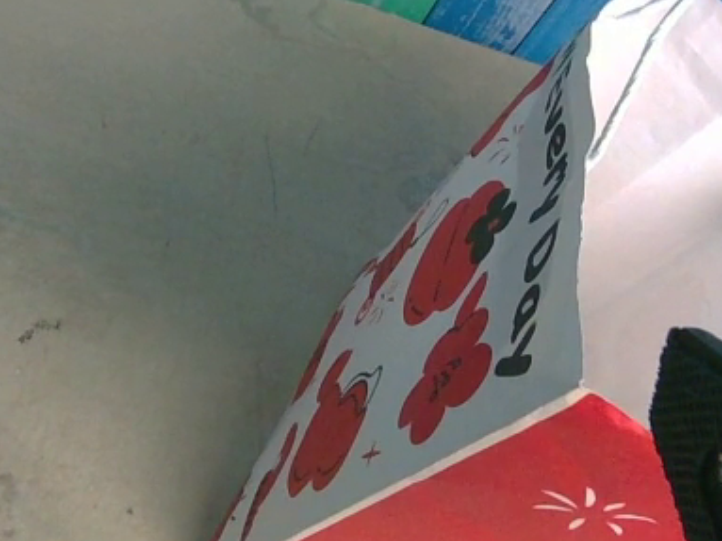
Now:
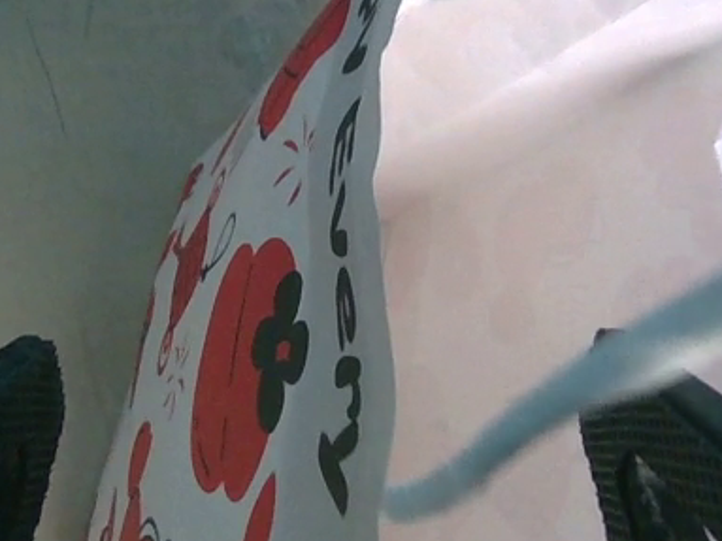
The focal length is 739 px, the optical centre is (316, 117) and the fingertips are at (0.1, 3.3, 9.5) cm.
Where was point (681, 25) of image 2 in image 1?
out of view
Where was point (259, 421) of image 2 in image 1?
[471, 262]
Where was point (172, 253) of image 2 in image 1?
[365, 275]
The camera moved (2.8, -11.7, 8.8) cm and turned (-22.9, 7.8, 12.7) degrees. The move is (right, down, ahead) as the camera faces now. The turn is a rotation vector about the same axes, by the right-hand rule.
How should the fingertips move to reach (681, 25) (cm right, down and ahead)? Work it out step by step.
Match in image 1: out of view, so can't triangulate
Estimated depth ≈ 18.8 cm
Right of the camera = (x − centre x) × depth ÷ focal length = (681 − 316) × 18.8 ÷ 739 = 9.3 cm
Down from the camera = (y − centre y) × depth ÷ focal length = (25 − 117) × 18.8 ÷ 739 = -2.3 cm
From the fingertips = (right, down, depth) − fingertips = (9.3, -2.3, 18.8) − (0.1, 3.3, 9.5) = (9.2, -5.6, 9.3) cm
Between the fingers? no
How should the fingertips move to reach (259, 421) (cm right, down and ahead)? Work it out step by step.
Match in image 1: (471, 262)
Lens distortion: small
With the camera's turn undone = (471, 262) rotated by (22.9, -7.8, -12.7) degrees = (364, -62)
Shift in y = -62 − 421 = -483 px
Pixels from centre = -62 − 117 = -179 px
Depth = (focal length × move down − pixels from centre × move ahead) ÷ shift = (739 × (-11.7) − (-179) × 8.8) ÷ (-483) = (-8646.3 − (-1575.2)) ÷ (-483) = -7071.1 ÷ (-483) = 14.6 cm
Right of the camera = (x − centre x) × depth ÷ focal length = (259 − 316) × 14.6 ÷ 739 = -1.1 cm
Down from the camera = (y − centre y) × depth ÷ focal length = (421 − 117) × 14.6 ÷ 739 = 6.0 cm
From the fingertips = (right, down, depth) − fingertips = (-1.1, 6.0, 14.6) − (0.1, 3.3, 9.5) = (-1.2, 2.7, 5.1) cm
Between the fingers? no
